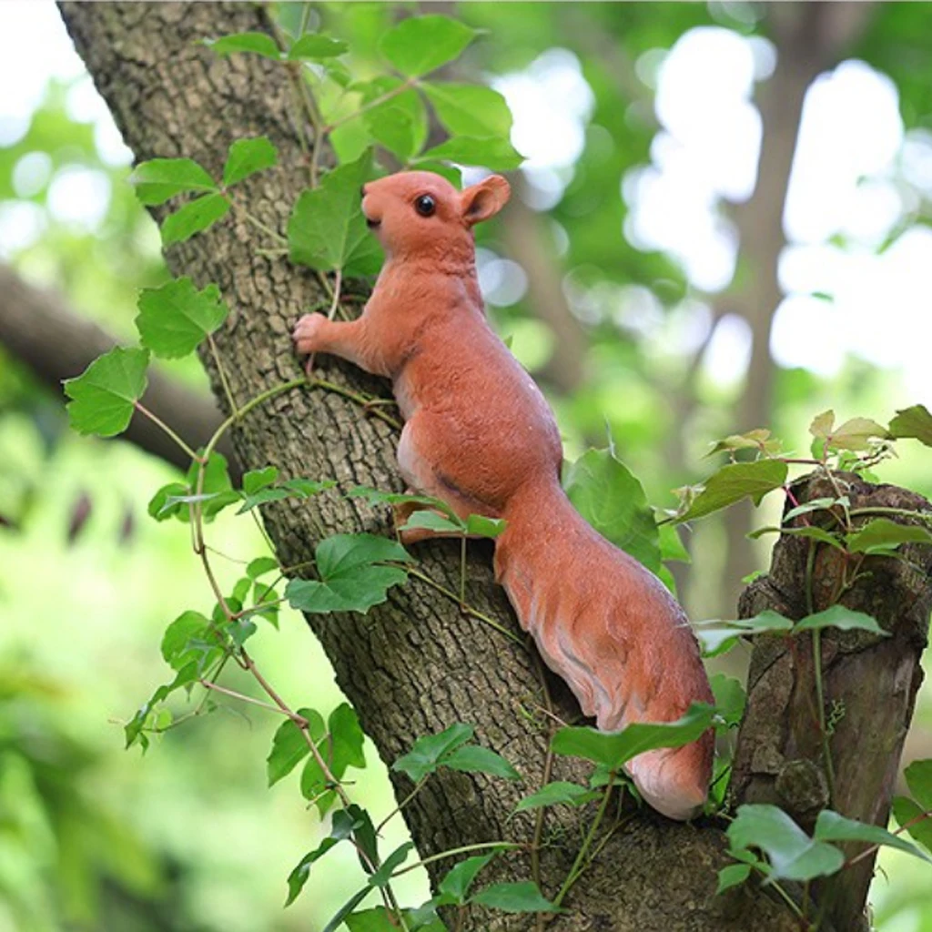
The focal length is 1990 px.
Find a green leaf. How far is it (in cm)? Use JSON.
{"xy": [632, 738], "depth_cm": 90.8}
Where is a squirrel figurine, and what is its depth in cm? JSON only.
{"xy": [517, 474], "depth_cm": 107.2}
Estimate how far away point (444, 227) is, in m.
1.136
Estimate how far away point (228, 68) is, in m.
1.361
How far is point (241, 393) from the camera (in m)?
1.200
